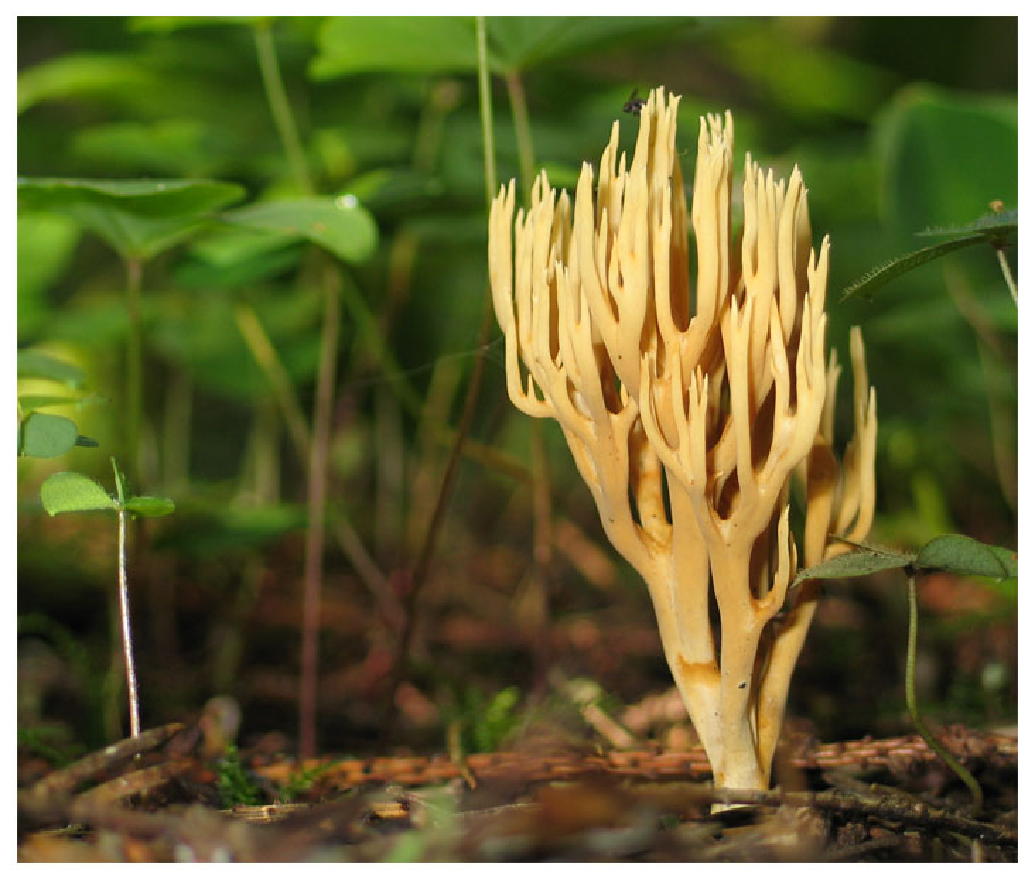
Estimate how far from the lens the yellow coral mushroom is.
14.4 centimeters
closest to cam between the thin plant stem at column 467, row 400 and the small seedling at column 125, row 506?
the small seedling
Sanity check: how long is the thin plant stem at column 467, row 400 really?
10.0 centimeters
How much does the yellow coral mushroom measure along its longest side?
7.8 centimeters
